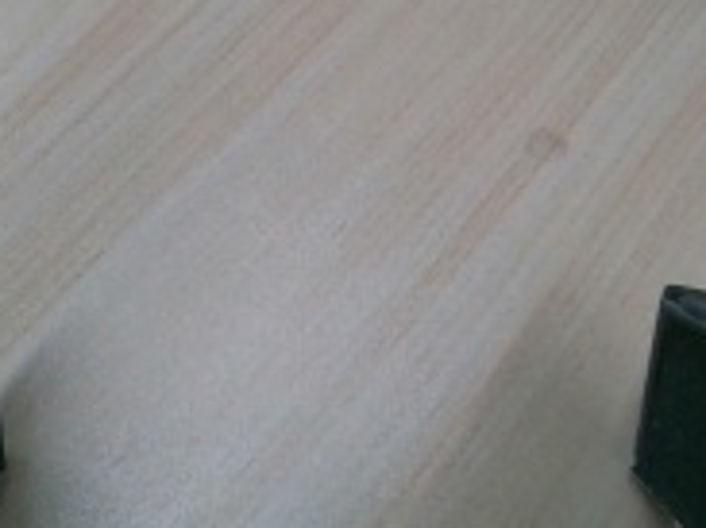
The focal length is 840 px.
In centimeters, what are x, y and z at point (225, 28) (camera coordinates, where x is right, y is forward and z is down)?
(-2.1, 13.8, -3.9)

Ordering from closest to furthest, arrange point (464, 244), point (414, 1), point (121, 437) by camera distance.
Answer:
point (121, 437)
point (464, 244)
point (414, 1)

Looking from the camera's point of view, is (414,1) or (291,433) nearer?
(291,433)

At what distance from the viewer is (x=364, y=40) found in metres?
0.140

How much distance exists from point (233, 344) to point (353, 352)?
16 mm

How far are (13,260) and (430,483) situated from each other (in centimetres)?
6.3

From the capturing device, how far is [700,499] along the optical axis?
0.285ft

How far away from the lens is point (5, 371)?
10.3 cm

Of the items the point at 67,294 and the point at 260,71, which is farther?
the point at 260,71

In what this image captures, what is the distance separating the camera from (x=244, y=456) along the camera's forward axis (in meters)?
0.103

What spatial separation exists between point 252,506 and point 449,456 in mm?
25

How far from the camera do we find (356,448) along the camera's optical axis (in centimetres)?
10.5

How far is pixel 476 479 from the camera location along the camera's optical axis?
4.16 inches

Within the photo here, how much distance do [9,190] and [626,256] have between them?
89mm

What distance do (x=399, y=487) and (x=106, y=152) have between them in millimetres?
64

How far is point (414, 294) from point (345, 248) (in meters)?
0.012

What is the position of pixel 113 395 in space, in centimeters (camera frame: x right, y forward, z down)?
(-3.1, 10.4, 1.7)

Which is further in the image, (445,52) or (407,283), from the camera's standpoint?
(445,52)

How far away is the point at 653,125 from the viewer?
139 mm

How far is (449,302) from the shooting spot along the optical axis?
11.8cm

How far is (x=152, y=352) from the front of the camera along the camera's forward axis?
108 mm

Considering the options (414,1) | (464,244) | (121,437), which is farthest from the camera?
(414,1)

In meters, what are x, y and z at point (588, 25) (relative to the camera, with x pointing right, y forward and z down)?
(0.039, 0.148, -0.040)
